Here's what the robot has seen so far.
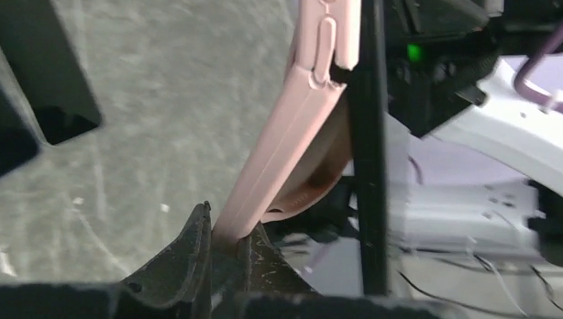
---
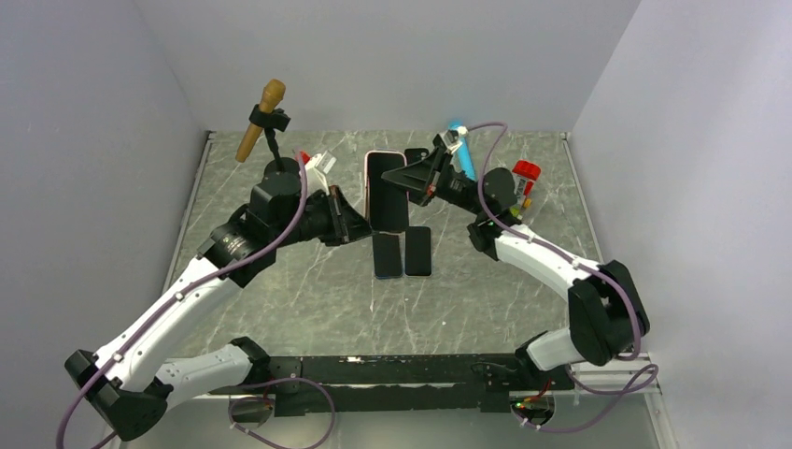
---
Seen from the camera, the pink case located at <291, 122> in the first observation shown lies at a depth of 91 mm.
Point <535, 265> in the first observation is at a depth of 736 mm.
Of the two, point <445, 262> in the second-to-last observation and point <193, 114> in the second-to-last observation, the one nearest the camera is point <193, 114> in the second-to-last observation.
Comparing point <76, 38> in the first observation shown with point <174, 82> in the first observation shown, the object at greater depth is point <174, 82> in the first observation shown.
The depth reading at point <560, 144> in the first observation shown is 304 mm.
